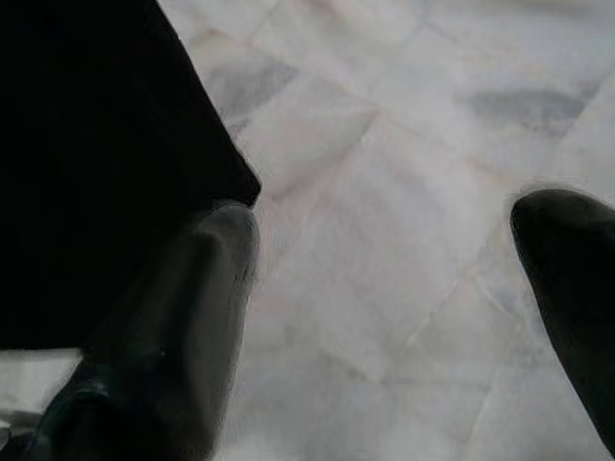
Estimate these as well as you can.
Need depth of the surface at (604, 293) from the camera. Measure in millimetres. 67 mm
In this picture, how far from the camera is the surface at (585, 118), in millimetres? 683 mm
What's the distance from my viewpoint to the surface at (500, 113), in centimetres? 71.4 cm
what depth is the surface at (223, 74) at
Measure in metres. 0.836 m
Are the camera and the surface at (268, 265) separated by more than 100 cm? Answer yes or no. no
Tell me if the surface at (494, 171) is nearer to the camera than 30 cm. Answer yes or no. no
